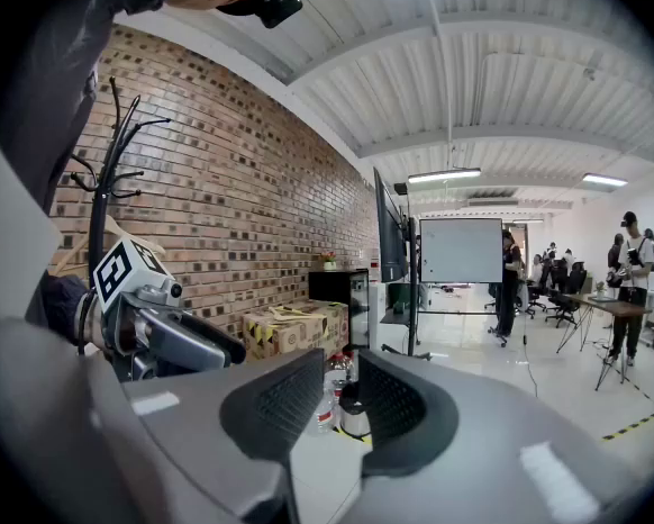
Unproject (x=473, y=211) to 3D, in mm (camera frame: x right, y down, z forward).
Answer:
(3988, -1408, 3649)

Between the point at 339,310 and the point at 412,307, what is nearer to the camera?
the point at 339,310

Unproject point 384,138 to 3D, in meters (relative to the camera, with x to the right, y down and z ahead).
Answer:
(0.835, -1.842, 2.140)

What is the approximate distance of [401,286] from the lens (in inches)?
138.93

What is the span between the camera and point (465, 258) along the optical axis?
1.949 metres

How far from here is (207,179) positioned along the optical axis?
0.775 meters

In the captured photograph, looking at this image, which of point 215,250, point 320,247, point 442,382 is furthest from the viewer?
point 320,247

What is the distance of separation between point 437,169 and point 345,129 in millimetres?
2033

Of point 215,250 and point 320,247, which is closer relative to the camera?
point 215,250

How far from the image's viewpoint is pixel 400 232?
4.116 feet

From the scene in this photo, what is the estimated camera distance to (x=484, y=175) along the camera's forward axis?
7.929 ft

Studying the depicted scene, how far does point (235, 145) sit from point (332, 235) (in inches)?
46.12

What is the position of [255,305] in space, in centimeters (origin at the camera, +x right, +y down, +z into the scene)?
(-46.1, 27.6, 103.8)

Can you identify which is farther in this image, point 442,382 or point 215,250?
point 215,250

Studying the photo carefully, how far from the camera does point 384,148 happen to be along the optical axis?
2.171 meters

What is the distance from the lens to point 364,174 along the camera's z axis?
2.526m

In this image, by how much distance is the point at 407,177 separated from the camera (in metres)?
3.179

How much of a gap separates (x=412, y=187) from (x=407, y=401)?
13.902 feet

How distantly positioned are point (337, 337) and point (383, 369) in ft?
3.570

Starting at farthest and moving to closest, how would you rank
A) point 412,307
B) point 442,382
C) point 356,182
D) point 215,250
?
point 356,182 > point 412,307 > point 215,250 > point 442,382

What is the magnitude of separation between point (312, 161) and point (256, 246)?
101.6 cm

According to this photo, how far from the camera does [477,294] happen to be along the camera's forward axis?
338.7 centimetres

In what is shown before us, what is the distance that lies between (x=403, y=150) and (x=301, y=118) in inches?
60.75
